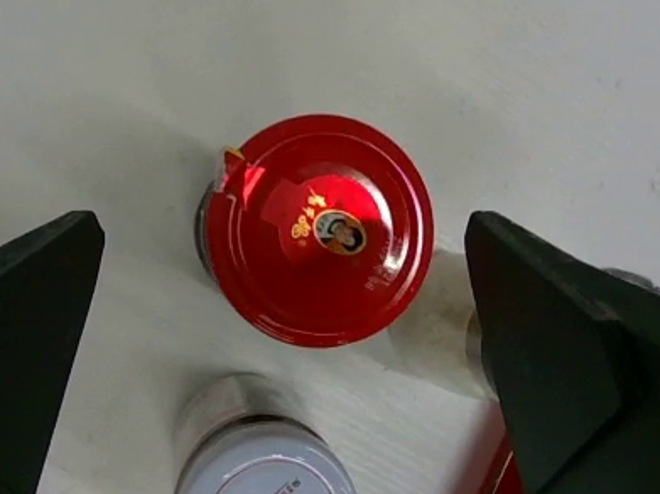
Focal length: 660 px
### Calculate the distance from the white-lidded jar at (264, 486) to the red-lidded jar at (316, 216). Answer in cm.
The distance is about 9.6 centimetres.

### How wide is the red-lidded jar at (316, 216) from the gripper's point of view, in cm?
6.5 centimetres or so.

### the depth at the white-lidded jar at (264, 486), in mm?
The white-lidded jar at (264, 486) sits about 212 millimetres away.

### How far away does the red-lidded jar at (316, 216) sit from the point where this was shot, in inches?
It's about 7.2 inches away.

